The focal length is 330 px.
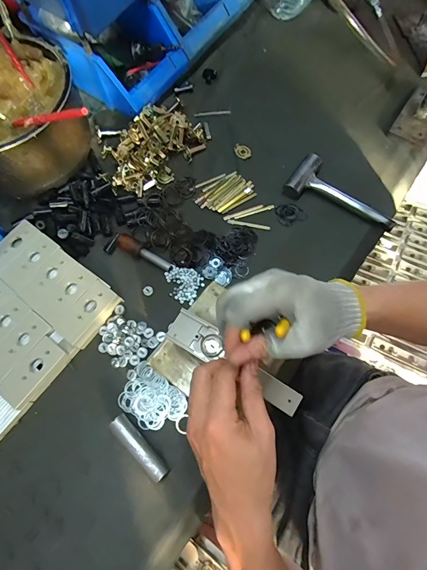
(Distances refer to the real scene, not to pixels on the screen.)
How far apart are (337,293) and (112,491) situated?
369 millimetres

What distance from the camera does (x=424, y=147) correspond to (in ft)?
1.886

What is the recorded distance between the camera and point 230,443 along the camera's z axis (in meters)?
0.280

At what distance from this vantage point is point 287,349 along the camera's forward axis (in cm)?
30.0

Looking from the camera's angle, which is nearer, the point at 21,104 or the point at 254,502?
the point at 254,502

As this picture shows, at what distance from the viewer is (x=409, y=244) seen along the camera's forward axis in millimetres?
954

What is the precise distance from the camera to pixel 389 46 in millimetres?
641

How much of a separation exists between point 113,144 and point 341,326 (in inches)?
19.69

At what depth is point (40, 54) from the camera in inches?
20.93

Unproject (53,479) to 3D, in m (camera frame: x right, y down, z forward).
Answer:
(-0.206, 0.251, 0.429)

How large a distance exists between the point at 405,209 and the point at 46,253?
3.151 feet

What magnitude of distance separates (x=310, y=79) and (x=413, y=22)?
26.2 centimetres

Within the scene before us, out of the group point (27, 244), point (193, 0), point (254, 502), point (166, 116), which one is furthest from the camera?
point (193, 0)

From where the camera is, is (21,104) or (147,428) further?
(21,104)

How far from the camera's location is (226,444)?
28.0cm

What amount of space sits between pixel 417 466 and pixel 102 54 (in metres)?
0.794

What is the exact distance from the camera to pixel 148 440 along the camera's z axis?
0.435m

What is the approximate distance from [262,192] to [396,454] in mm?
412

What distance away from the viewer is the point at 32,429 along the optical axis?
1.479 ft

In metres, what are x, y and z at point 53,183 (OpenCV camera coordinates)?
(-0.268, -0.170, 0.558)

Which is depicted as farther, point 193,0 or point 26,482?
point 193,0

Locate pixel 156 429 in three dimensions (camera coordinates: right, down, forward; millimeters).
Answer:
(-76, 193, 443)

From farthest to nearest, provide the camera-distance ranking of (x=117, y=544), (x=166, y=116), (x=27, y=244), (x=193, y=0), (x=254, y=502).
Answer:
1. (x=193, y=0)
2. (x=166, y=116)
3. (x=27, y=244)
4. (x=117, y=544)
5. (x=254, y=502)
